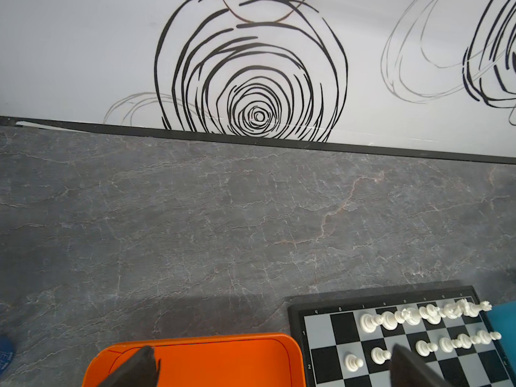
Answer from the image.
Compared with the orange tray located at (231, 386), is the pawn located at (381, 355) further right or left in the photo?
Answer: right
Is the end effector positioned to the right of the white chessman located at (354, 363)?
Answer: No
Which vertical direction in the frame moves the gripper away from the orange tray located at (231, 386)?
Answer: up
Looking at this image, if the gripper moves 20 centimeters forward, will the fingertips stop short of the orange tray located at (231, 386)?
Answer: No
